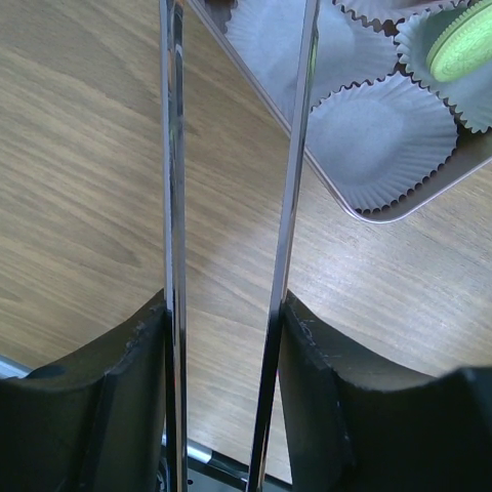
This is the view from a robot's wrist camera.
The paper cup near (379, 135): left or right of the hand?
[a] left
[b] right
[b] right
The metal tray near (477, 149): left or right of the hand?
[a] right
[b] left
[a] right
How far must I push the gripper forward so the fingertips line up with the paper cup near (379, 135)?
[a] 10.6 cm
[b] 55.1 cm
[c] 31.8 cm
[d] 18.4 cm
[a] 10.6 cm
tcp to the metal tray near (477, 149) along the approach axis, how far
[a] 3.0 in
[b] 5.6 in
[a] 3.0 in
